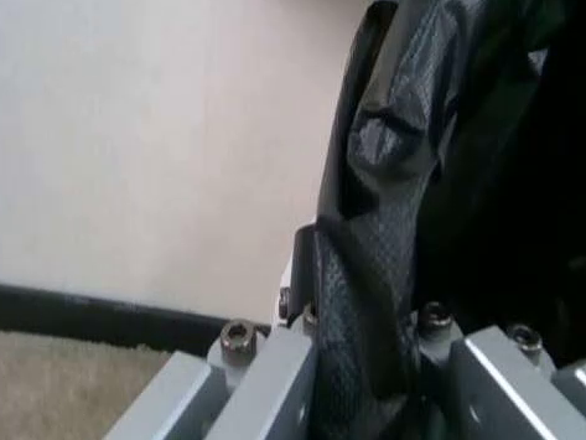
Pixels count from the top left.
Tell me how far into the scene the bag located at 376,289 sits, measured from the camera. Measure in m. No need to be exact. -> 0.09 m
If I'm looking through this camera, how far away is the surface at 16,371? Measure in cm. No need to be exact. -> 52 cm
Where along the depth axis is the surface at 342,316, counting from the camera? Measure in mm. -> 92 mm
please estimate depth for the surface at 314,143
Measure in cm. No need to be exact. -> 48 cm
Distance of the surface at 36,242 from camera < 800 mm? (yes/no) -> yes
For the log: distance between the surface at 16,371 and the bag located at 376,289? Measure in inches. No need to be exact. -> 23 in
